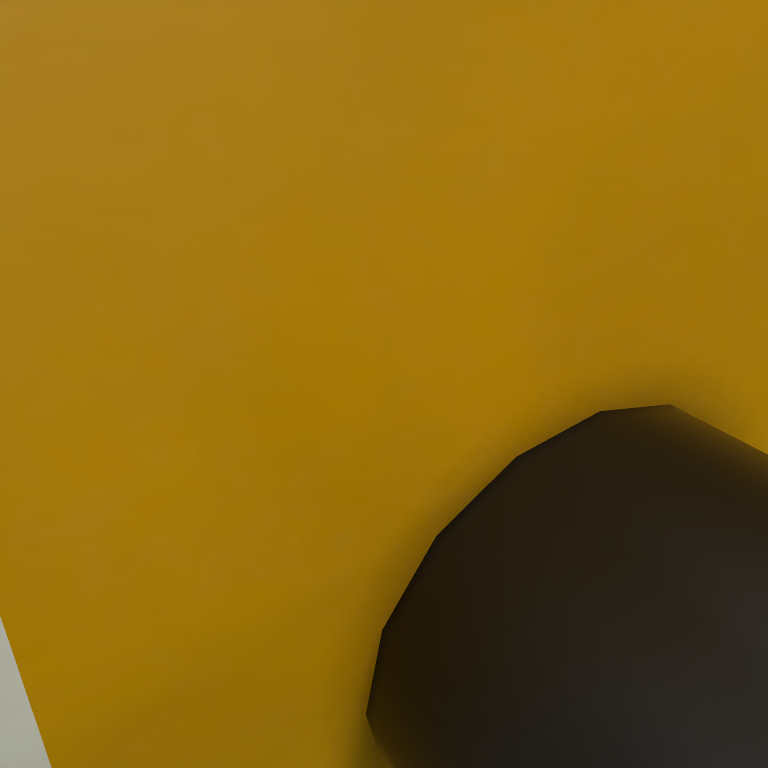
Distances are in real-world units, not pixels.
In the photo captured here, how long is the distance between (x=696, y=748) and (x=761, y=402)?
0.34 m

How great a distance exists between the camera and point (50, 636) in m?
0.34

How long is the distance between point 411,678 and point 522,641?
0.09 m

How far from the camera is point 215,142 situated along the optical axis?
292 mm

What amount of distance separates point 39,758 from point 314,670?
15.3cm

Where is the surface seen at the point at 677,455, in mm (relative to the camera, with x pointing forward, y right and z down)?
(430, 174, 42)

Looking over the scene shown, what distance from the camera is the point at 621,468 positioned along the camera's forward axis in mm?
429

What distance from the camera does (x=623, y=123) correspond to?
1.288 ft

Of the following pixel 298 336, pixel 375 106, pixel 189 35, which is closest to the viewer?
pixel 189 35

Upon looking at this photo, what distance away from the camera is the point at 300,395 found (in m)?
0.36

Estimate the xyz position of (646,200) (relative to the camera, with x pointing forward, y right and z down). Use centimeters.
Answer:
(42.4, 15.3, -10.7)

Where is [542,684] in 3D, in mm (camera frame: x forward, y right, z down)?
(363, 79, 150)

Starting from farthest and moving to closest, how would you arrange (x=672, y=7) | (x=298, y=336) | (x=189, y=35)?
(x=672, y=7) > (x=298, y=336) > (x=189, y=35)

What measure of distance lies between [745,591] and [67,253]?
33.5cm

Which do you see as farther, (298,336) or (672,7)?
(672,7)

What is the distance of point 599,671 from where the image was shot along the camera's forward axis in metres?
0.35

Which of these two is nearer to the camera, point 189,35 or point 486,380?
point 189,35

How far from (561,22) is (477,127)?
6.5cm

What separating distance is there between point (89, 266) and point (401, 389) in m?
0.17

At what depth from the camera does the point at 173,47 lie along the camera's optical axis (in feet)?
0.89

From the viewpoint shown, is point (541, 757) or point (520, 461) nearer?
point (541, 757)

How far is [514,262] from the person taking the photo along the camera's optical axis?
39.3 centimetres

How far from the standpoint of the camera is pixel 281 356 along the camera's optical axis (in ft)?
1.13
